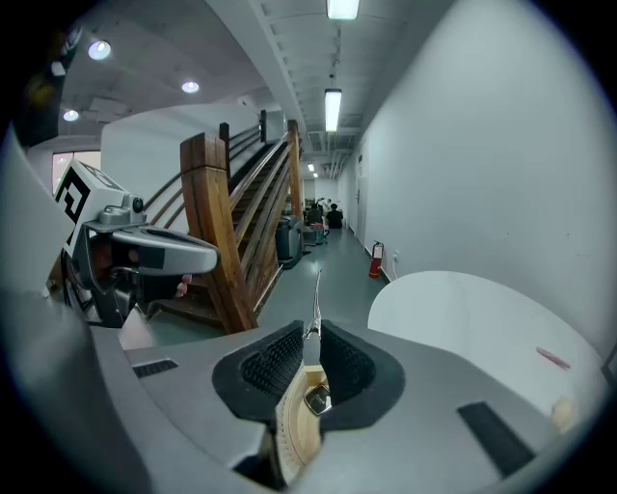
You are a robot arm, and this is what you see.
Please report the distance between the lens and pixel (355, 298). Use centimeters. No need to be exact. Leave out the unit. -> 151
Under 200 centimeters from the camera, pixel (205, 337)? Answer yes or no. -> yes
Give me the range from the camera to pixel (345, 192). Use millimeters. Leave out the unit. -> 4545
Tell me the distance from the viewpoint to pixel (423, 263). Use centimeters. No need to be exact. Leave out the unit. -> 95
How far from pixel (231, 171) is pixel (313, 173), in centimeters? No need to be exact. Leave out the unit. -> 249
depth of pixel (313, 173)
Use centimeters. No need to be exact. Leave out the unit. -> 433
